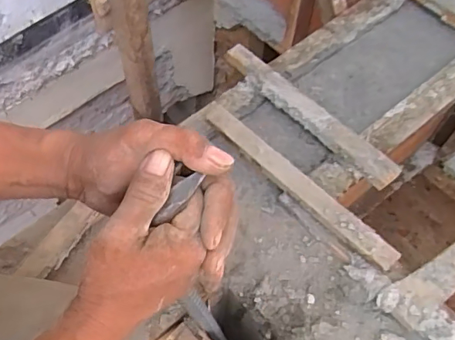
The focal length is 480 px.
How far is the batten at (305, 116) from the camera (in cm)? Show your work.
Endpoints: (229, 49), (392, 181)
Physical span: about 34.2 cm
Span in the image = sqrt((392 - 229)^2 + (181 - 49)^2) = 210 px
Distance from the camera = focal length * physical span / span in the image = 480 * 34.2 / 210 = 78.2 cm
